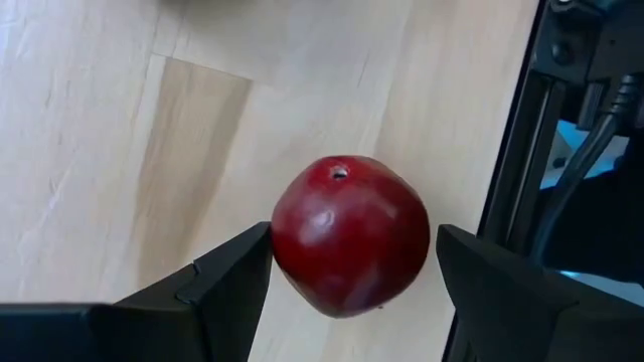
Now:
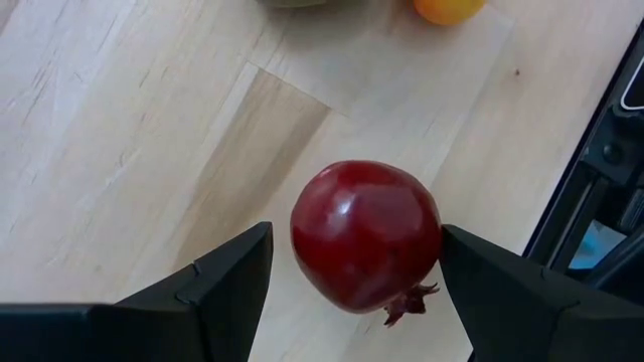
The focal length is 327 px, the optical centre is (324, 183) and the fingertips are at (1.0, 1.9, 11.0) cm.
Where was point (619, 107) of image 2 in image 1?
[556, 1]
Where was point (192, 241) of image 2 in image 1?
[149, 251]
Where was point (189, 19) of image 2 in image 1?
[76, 25]
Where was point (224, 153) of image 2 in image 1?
[156, 155]
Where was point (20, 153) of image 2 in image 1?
out of view
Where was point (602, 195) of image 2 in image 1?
[562, 99]
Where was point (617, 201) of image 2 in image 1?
[576, 100]
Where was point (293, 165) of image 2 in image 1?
[229, 149]
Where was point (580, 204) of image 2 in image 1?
[541, 116]
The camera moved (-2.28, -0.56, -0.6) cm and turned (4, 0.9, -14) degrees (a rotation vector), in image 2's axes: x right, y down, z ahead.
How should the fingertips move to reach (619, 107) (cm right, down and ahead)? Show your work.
Same point in image 1: (556, 1)
Lens distortion: small
Corrected for the turn = (556, 1) rotated by (-4, -0.9, 14) degrees = (575, 89)
Shift in x = 575 - 619 = -44 px
Pixels from centre = 575 - 324 = 251 px
Depth = (focal length * move right - pixels from centre * move ahead) / shift = (327 * (-2.28) - 251 * (-0.6)) / (-44) = (-745.56 - (-150.6)) / (-44) = -594.96 / (-44) = 13.5 cm
Right of the camera: about 12.4 cm
Down from the camera: about -3.2 cm
From the fingertips = (right, down, depth) - fingertips = (12.4, -3.2, 13.5) - (1.0, 1.9, 11.0) = (11.4, -5.1, 2.5) cm
If I closed now, would that point be between the fingertips? no
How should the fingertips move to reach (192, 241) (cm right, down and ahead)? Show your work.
Same point in image 1: (149, 251)
Lens distortion: small
Corrected for the turn = (149, 251) rotated by (-4, -0.9, 14) degrees = (126, 229)
Shift in x = 126 - 192 = -66 px
Pixels from centre = 126 - 324 = -198 px
Depth = (focal length * move right - pixels from centre * move ahead) / shift = (327 * (-2.28) - (-198) * (-0.6)) / (-66) = (-745.56 - 118.8) / (-66) = -864.36 / (-66) = 13.1 cm
Right of the camera = (x - centre x) * depth / focal length = (192 - 324) * 13.1 / 327 = -5.3 cm
Down from the camera = (y - centre y) * depth / focal length = (241 - 183) * 13.1 / 327 = 2.3 cm
From the fingertips = (right, down, depth) - fingertips = (-5.3, 2.3, 13.1) - (1.0, 1.9, 11.0) = (-6.3, 0.4, 2.1) cm
If I closed now, would that point be between the fingertips? no
